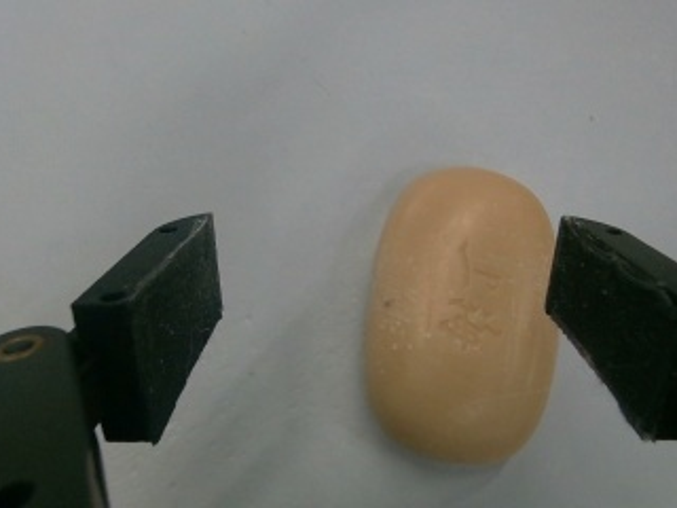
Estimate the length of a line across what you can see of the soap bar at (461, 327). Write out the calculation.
Actual size ≈ 9.0 cm
Edges: (443, 460), (484, 171)
Apparent size = sqrt((484 - 443)^2 + (460 - 171)^2) = 292 px
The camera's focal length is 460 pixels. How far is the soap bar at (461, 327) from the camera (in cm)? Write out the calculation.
Distance from the camera = focal length * actual size / apparent size = 460 * 9.0 / 292 = 14.2 cm
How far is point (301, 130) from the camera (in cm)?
17.9
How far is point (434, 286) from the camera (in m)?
0.136
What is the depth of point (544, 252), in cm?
14.2
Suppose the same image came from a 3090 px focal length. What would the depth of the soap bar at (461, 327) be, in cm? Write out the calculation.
Distance from the camera = focal length * actual size / apparent size = 3090 * 9.0 / 292 = 95.2 cm
